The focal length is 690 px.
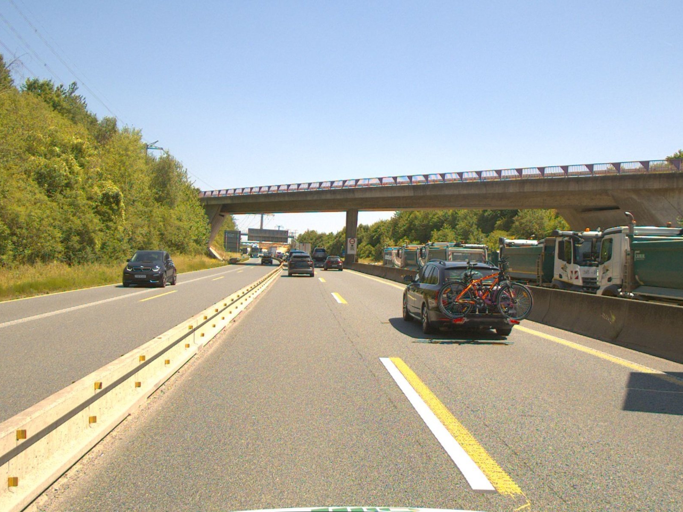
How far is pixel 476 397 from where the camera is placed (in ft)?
25.1

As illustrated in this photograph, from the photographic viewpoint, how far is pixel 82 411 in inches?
204

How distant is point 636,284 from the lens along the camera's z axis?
831 inches

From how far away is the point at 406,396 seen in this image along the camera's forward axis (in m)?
7.52

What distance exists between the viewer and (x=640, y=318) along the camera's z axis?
501 inches

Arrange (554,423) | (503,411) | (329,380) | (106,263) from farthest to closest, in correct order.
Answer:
(106,263)
(329,380)
(503,411)
(554,423)

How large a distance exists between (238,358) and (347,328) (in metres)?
4.74

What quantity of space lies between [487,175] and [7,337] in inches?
2371

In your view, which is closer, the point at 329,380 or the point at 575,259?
the point at 329,380

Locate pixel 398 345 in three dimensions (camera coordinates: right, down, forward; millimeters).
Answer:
(984, 1477, 11964)

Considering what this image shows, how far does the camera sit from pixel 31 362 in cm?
950

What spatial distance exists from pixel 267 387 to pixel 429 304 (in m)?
6.40

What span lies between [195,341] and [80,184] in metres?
35.5

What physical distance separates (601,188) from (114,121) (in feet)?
171

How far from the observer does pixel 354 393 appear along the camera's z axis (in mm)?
7642

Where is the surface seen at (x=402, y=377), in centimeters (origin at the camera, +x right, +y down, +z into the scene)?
(77, 147, 873)

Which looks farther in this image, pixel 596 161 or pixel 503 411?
pixel 596 161

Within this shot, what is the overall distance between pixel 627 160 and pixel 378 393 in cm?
5505

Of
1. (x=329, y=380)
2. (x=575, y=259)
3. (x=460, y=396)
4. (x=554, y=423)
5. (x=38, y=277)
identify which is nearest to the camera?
(x=554, y=423)

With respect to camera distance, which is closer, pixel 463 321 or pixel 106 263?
pixel 463 321

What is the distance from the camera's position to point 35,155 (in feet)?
133

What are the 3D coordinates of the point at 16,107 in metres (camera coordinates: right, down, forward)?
(-20.52, -8.91, 43.04)

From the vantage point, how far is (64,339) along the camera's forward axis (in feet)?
39.1
